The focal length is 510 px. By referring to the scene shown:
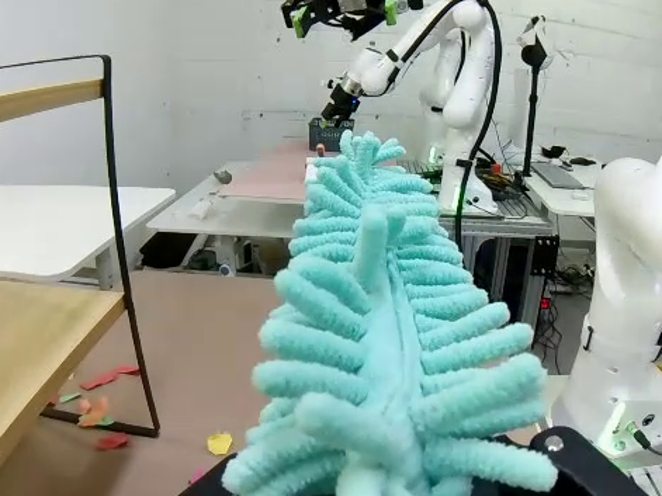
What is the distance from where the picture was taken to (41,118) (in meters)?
1.778

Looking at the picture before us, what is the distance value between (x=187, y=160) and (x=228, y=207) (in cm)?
146.1

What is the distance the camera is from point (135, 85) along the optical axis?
260.2 cm

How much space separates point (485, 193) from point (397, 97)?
57.31 inches

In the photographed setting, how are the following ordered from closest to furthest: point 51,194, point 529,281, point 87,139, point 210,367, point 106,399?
point 106,399
point 210,367
point 51,194
point 529,281
point 87,139

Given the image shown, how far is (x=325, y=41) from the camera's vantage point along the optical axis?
2.952 m

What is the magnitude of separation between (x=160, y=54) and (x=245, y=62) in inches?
21.16

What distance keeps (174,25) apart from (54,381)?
313.7 centimetres

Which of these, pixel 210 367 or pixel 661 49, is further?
pixel 661 49

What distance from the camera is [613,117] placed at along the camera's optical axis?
294.7cm

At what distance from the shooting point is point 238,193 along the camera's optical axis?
1592mm

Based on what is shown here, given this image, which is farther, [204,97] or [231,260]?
[204,97]

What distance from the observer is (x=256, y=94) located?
3088 mm

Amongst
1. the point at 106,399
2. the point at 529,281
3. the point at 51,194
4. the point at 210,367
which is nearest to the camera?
the point at 106,399

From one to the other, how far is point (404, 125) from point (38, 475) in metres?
2.816

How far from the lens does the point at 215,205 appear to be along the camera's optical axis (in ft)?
6.529

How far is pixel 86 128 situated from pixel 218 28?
4.022ft

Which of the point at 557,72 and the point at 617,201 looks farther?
the point at 557,72

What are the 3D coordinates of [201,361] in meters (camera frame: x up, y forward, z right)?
(-0.137, 0.592, -0.158)

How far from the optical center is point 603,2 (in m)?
2.668

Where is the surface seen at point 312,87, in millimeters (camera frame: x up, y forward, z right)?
(1000, 3059, -121)

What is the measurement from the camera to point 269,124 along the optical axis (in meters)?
3.151

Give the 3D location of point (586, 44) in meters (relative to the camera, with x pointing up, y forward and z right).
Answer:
(1.320, 2.784, 1.620)
